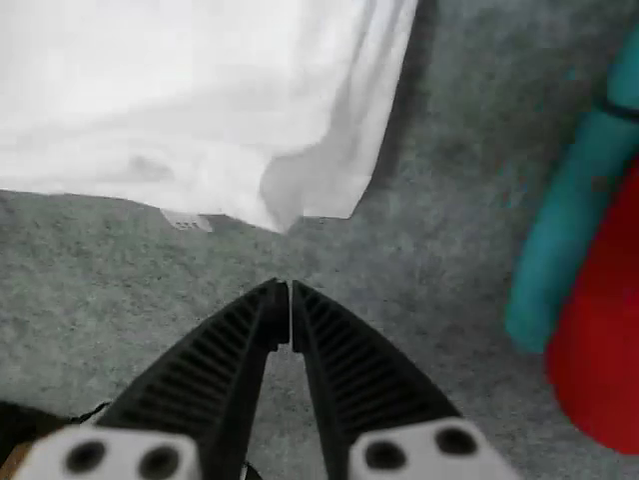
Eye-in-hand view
<question>farther from camera: point column 34, row 373 or point column 393, row 140? Tell me briefly.</question>
<answer>Farther: point column 34, row 373</answer>
<question>Does the white shirt at column 200, row 100 lie beyond 6 centimetres of the camera? Answer yes or no.</question>
<answer>Yes.</answer>
<question>Depth reading at point column 601, row 374? I need it in centimeters. Tell me briefly.</question>
<answer>Maybe 12.3 centimetres.</answer>
<question>Could you work out the distance between point column 580, row 324 and the white shirt at column 200, row 100? I need it in centimeters. Tell me briefly.</question>
<answer>~13.1 centimetres</answer>
<question>What's the z-distance of point column 580, row 324 from the camera? I need it in centimeters. Tell me briefly.</question>
<answer>Around 12.7 centimetres.</answer>
<question>distance camera point column 386, row 141
I need it in centimeters. Tell me briefly.</question>
<answer>Somewhere near 14.8 centimetres.</answer>
